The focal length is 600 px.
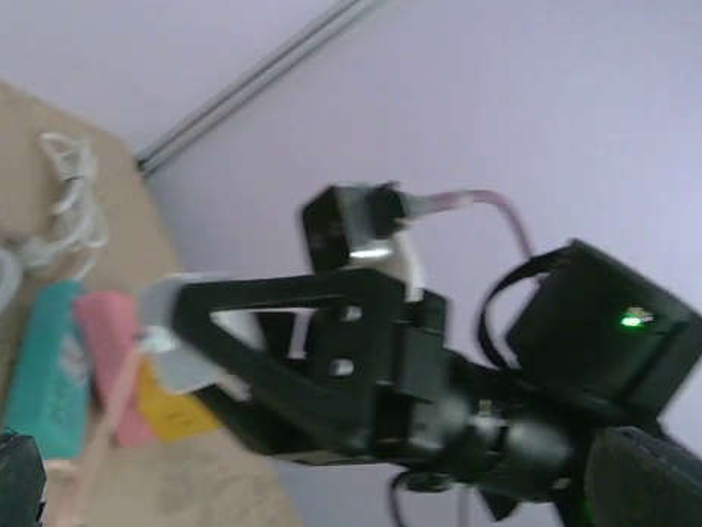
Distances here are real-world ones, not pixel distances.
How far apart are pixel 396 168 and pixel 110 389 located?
471 millimetres

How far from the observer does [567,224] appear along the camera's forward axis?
73.5 cm

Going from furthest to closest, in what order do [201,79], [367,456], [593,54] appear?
[201,79]
[593,54]
[367,456]

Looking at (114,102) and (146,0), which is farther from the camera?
(114,102)

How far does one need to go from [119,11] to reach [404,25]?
379 mm

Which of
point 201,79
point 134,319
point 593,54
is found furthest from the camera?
point 201,79

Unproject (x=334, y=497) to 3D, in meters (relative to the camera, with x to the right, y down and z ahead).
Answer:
(-0.022, 0.298, 0.763)

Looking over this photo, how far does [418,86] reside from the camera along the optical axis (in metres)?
0.81

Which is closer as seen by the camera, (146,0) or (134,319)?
(134,319)

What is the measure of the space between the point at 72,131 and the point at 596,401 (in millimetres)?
687

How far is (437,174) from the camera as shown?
2.571 feet

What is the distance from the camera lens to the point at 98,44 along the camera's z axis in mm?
674

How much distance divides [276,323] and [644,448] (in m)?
0.20

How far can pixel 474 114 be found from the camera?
0.78 metres

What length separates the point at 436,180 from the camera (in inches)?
30.84

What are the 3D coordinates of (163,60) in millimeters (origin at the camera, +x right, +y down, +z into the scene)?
(-243, -264, 750)

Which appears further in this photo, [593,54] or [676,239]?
[593,54]

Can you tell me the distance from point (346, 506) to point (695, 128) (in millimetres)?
616

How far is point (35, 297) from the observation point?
19.04 inches

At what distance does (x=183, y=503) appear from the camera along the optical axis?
53.3 centimetres

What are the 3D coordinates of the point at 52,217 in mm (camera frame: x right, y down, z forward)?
(-309, -48, 593)

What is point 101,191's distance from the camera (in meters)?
0.71

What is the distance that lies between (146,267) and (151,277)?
0.01m
